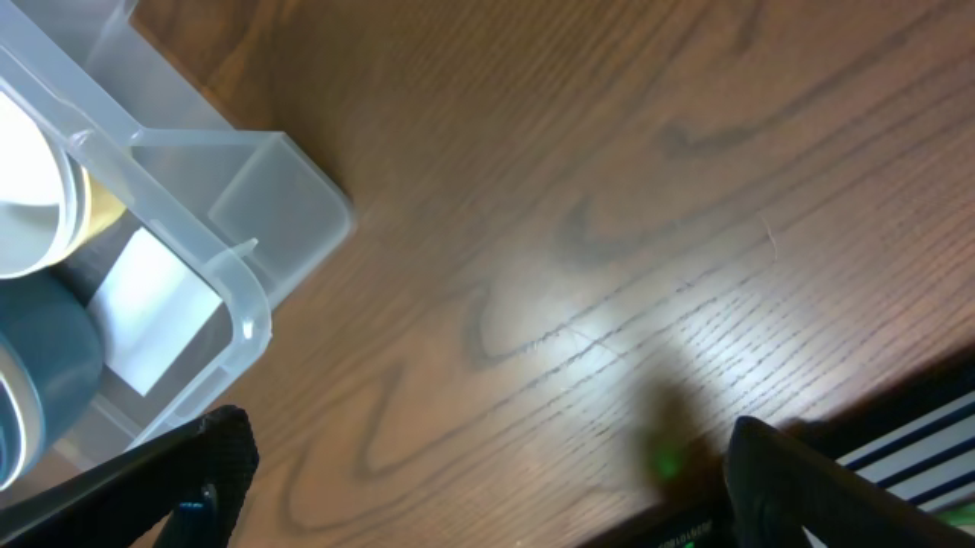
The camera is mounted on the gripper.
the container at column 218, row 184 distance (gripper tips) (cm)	27.1
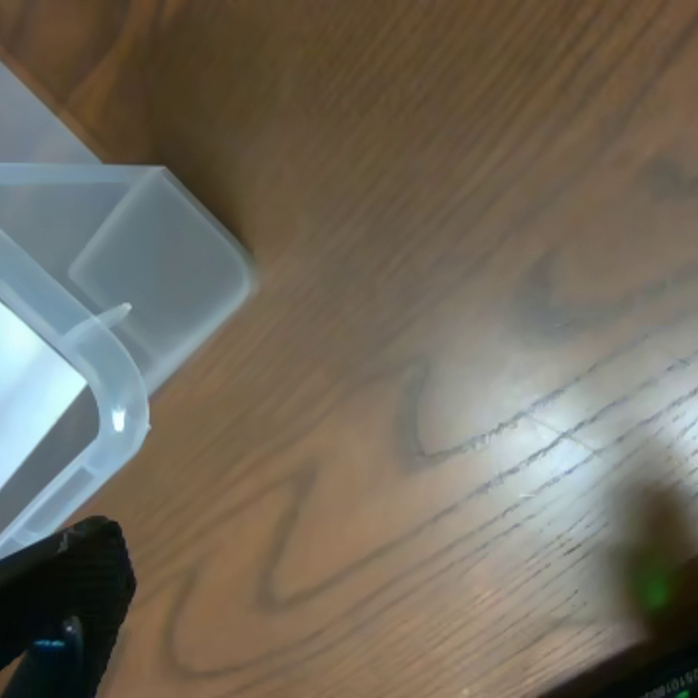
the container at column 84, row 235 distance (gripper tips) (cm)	27.0
